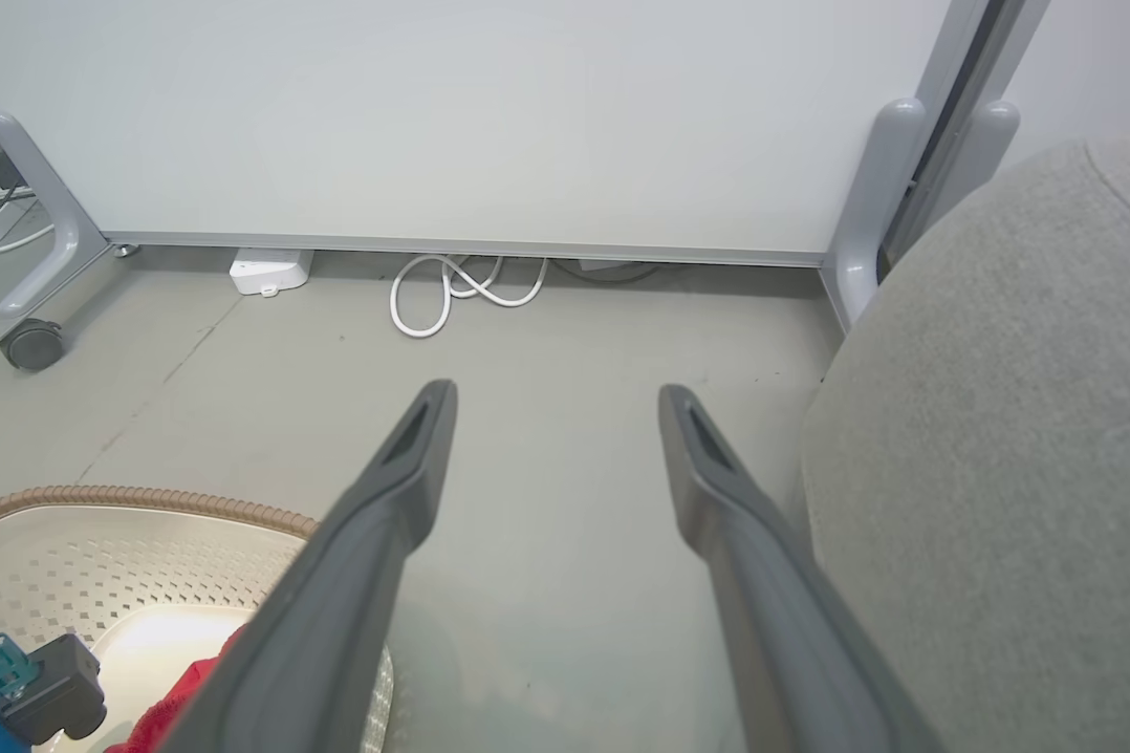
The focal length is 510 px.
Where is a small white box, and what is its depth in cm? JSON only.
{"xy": [270, 272], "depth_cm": 66.8}
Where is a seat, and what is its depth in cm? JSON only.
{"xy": [1047, 439], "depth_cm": 14.5}
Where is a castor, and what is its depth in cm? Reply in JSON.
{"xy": [30, 343], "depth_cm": 58.7}
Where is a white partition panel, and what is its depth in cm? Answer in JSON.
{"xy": [418, 114], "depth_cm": 49.5}
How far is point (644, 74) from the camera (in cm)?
44.3
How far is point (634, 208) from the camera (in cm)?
54.0
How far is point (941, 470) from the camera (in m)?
0.185
